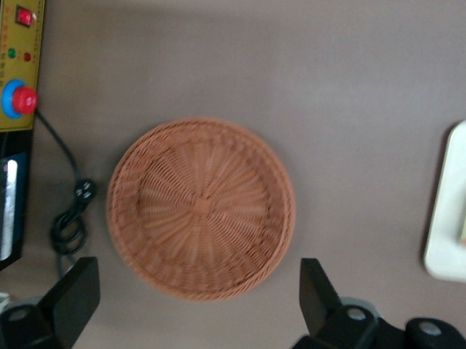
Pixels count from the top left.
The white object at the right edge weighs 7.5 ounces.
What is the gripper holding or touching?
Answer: Nothing
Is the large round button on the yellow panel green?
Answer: No, the large round button is red, with a blue ring around it.
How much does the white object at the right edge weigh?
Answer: The white object at the right edge weighs 7.5 ounces.
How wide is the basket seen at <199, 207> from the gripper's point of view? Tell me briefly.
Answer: Somewhere near 29.3 cm.
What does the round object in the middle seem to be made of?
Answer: Woven wicker or rattan
